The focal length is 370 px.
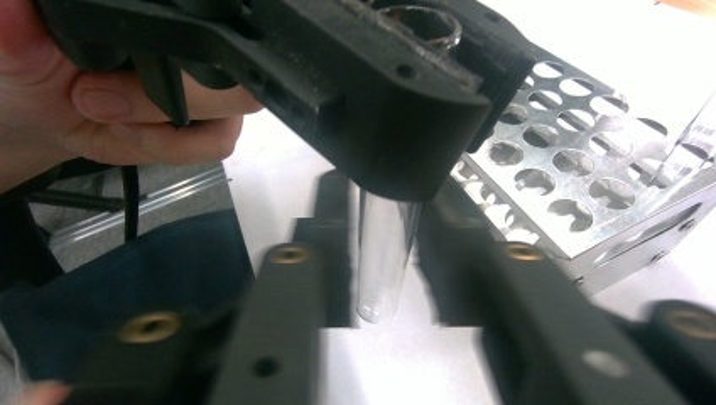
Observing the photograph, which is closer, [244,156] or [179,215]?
[244,156]

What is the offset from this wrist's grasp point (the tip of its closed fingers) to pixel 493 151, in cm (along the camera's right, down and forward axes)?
(6.4, -3.4, 8.3)

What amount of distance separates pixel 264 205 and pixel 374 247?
218 millimetres

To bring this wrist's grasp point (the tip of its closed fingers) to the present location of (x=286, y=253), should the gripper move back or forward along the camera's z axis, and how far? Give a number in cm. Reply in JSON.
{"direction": "back", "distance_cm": 3.9}

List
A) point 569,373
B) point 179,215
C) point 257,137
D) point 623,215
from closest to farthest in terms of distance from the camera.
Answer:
point 569,373 → point 623,215 → point 257,137 → point 179,215

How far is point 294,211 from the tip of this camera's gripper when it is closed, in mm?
182

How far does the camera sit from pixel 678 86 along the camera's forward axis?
0.311 metres

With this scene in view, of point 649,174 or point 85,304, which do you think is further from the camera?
point 85,304

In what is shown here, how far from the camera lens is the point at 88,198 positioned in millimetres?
1184

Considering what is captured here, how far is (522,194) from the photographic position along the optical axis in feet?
0.570

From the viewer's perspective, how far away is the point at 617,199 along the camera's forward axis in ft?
0.536

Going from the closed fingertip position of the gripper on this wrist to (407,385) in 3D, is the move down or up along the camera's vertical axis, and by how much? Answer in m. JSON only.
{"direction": "down", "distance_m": 0.091}

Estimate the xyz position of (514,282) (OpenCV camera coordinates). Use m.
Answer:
(0.027, 0.014, 0.064)

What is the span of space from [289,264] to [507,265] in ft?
0.134

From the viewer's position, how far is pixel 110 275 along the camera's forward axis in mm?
304

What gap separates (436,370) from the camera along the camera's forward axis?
0.648 ft

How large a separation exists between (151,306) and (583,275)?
0.297 metres

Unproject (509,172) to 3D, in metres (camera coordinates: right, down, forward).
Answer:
(0.076, -0.015, 0.183)

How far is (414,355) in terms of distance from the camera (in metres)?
0.204

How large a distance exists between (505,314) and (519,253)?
16 mm

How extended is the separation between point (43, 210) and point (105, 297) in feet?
4.564

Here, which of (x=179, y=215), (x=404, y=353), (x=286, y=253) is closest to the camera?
(x=286, y=253)

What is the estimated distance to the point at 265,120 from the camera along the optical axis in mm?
366

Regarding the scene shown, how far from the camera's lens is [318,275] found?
0.217 feet

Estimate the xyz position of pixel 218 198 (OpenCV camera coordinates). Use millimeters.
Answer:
(-471, -13, 1245)

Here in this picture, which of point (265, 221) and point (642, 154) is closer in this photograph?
point (642, 154)

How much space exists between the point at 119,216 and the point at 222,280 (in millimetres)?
1187
